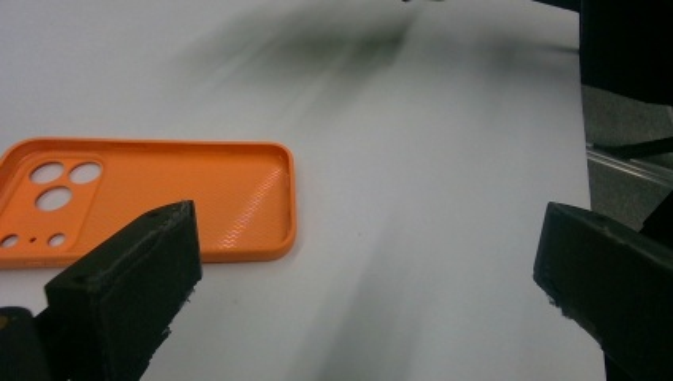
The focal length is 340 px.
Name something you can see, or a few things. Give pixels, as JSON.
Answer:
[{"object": "orange case", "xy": [159, 197]}]

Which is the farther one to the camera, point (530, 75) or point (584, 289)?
point (530, 75)

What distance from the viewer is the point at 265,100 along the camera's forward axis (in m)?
0.247

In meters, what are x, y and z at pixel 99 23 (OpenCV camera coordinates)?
(-0.200, -0.141, 0.288)

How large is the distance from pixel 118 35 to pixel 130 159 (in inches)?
5.85

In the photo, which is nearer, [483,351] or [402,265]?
[483,351]

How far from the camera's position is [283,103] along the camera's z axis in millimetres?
247

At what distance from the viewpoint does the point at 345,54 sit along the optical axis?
0.296m

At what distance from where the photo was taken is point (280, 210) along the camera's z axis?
0.618ft

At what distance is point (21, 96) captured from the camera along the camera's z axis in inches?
8.87

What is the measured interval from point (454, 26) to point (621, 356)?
355 mm

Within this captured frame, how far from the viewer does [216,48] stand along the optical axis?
283 millimetres

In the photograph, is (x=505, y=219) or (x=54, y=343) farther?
(x=505, y=219)

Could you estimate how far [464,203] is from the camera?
0.207 meters

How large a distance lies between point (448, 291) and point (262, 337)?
0.300 ft

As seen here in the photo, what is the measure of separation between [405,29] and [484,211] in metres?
0.216

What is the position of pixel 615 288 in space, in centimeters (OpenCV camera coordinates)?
(5.5, 1.9, 6.7)

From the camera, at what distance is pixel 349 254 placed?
0.178 metres
